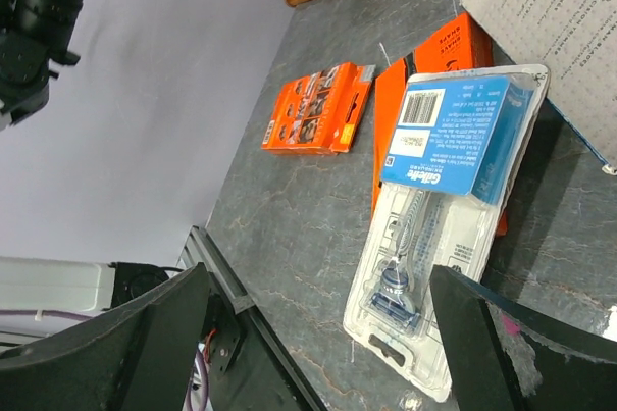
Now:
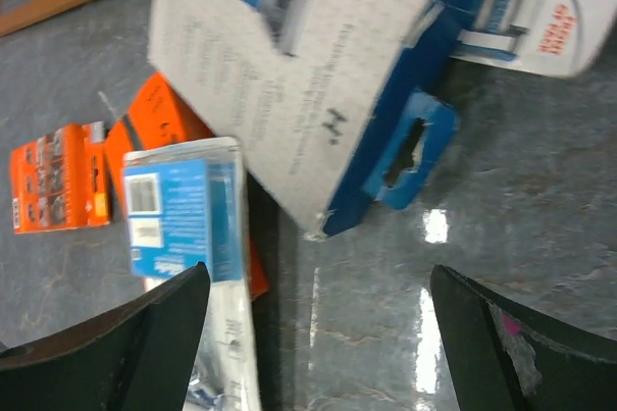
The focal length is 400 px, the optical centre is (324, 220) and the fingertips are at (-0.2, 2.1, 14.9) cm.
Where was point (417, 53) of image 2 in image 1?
out of view
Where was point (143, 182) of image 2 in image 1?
[426, 96]
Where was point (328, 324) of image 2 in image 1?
[574, 283]
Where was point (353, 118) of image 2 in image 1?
out of view
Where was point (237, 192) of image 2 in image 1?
[527, 118]
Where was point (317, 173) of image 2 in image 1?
out of view
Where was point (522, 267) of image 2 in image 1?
out of view
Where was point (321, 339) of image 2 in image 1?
[558, 296]
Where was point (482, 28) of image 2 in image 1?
out of view
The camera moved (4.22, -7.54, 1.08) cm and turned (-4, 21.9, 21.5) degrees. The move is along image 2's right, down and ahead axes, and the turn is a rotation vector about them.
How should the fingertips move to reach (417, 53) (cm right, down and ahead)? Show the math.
In image 1: out of view, so can't triangulate
Depth by eye ≈ 14.1 cm
Right of the camera = (x - centre x) · depth / focal length = (417 - 324) · 14.1 / 400 = 3.3 cm
Down from the camera = (y - centre y) · depth / focal length = (53 - 220) · 14.1 / 400 = -5.9 cm
Offset = (right, down, depth) - fingertips = (3.3, -5.9, 14.1) - (-0.2, 2.1, 14.9) = (3.5, -8.0, -0.8) cm
Between the fingers? no
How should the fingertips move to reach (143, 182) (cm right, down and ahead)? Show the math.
In image 1: (426, 96)
Lens distortion: small
With the camera's turn undone = (426, 96) rotated by (4, -21.9, -21.5) degrees = (215, 64)
Parallax in y = 64 - 182 = -118 px
Pixels from centre = 64 - 220 = -156 px
Depth = (focal length · move down - pixels from centre · move ahead) / parallax = (400 · (-7.54) - (-156) · 1.08) / (-118) = (-3016 - (-168.48)) / (-118) = -2847.52 / (-118) = 24.1 cm
Right of the camera = (x - centre x) · depth / focal length = (143 - 324) · 24.1 / 400 = -10.9 cm
Down from the camera = (y - centre y) · depth / focal length = (182 - 220) · 24.1 / 400 = -2.3 cm
Offset = (right, down, depth) - fingertips = (-10.9, -2.3, 24.1) - (-0.2, 2.1, 14.9) = (-10.7, -4.4, 9.2) cm
Between the fingers? no
